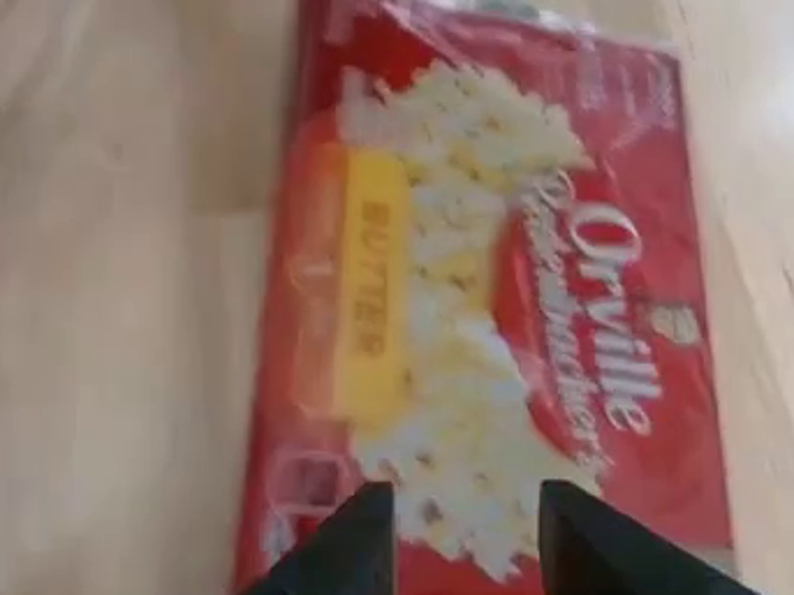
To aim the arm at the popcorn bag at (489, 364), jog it 0.6 centimetres to the right and 0.5 centimetres up.
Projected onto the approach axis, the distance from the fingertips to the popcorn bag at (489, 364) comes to 4.7 centimetres.
